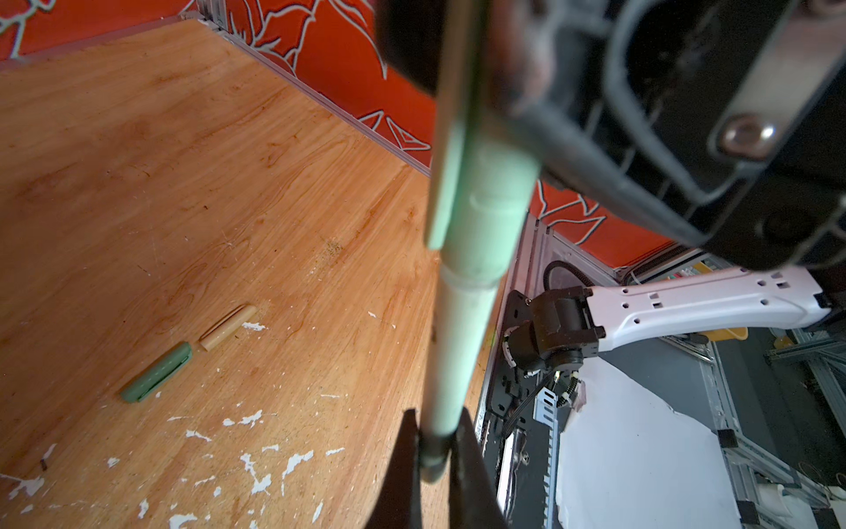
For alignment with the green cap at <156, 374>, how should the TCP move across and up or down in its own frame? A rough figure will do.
left: 252 millimetres, down: 127 millimetres

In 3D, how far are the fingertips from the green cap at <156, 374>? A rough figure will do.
~314 millimetres

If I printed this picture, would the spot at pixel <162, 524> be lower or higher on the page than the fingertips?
lower

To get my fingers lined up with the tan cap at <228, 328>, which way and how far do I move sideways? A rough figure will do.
left: 214 millimetres

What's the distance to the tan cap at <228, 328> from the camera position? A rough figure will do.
~316 millimetres

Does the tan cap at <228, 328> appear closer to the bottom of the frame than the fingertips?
no

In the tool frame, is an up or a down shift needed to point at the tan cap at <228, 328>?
down

